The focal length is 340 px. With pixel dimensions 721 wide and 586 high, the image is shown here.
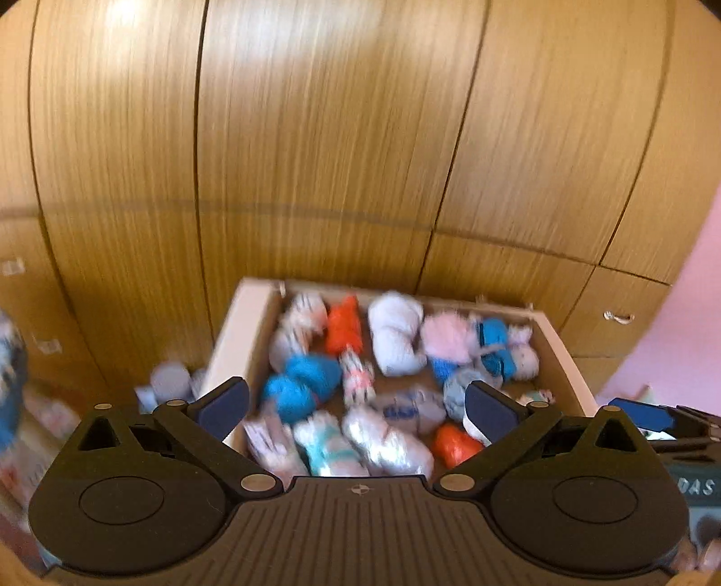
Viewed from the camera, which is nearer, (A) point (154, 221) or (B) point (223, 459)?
(B) point (223, 459)

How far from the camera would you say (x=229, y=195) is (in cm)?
40.4

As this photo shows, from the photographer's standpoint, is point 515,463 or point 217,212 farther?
point 217,212

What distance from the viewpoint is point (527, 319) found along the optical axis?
1.300 feet

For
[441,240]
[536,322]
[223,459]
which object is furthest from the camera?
[441,240]

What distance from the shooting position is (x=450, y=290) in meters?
0.508

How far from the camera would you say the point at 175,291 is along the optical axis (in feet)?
1.622

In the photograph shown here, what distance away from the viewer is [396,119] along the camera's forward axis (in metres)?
0.346

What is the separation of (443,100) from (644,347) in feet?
2.504

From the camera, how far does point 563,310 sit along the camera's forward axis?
0.541 m

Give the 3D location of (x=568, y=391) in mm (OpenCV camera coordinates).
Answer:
(221, 92, 302)

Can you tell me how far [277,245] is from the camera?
0.454 m

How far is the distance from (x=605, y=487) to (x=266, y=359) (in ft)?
0.921

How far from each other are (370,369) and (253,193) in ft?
0.889

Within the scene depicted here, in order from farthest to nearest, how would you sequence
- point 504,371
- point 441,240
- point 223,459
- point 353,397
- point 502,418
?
point 441,240, point 504,371, point 353,397, point 502,418, point 223,459

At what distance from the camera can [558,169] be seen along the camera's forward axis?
373mm

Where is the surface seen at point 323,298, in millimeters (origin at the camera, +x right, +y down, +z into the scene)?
(-43, -8, 372)

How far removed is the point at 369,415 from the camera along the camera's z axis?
24.6 cm

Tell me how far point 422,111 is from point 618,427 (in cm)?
37.5

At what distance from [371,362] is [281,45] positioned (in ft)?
1.199

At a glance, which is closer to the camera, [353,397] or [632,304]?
[353,397]

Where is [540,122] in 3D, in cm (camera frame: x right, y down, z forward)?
(22.6, -23.3, 33.4)

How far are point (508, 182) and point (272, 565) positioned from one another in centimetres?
45.9
